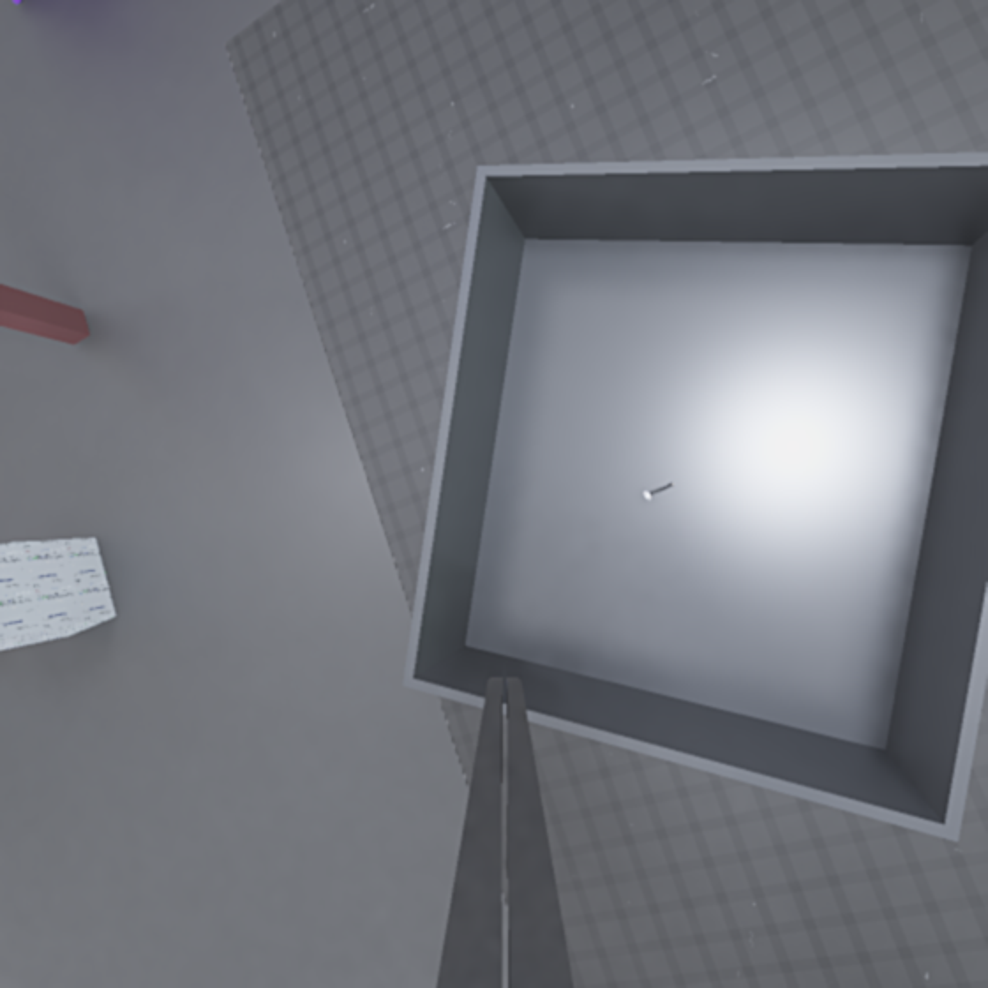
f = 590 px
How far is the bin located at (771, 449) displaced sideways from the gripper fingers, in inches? That's 6.0 inches right.
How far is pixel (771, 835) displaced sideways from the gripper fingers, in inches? That's 6.0 inches right.
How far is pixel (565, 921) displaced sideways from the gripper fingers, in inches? That's 1.6 inches right.
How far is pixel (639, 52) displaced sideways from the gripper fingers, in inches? That's 3.3 inches right.
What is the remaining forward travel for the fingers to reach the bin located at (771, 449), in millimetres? It's 242 millimetres.
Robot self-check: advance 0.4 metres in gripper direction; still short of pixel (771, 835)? Nope.
